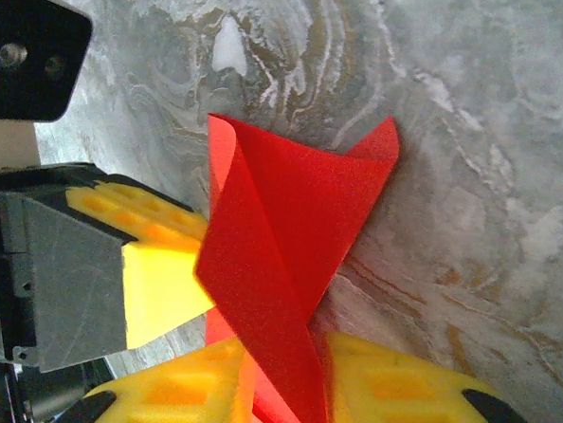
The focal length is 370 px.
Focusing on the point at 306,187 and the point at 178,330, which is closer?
the point at 306,187

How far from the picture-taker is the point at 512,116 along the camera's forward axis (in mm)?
62

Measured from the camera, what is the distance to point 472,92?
67mm

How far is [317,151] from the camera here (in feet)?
0.305

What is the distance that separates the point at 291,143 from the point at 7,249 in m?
0.099

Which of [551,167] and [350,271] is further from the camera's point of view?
[350,271]

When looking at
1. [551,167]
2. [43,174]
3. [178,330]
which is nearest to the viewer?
[551,167]

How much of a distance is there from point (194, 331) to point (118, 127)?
131mm

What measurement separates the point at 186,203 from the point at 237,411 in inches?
4.46

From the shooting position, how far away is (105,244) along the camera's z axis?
0.357 feet

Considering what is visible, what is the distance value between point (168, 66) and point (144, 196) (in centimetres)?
5.8

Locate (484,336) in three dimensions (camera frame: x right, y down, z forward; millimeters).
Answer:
(40, 25, 72)

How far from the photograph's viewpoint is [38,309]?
0.117m

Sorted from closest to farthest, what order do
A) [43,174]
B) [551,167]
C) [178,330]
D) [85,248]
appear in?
[551,167] < [85,248] < [43,174] < [178,330]

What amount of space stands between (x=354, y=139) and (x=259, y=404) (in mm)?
100

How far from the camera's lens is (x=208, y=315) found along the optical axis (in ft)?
0.517

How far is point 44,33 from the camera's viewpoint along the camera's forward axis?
4.84 inches

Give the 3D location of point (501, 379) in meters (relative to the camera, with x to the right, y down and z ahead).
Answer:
(0.043, 0.033, 0.071)

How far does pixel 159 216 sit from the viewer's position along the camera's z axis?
13.6 cm

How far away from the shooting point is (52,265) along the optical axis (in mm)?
113

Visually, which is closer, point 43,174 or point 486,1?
point 486,1

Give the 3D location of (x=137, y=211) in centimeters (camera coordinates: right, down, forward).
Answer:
(-5.1, 0.0, 13.1)

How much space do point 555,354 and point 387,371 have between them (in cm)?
2.9
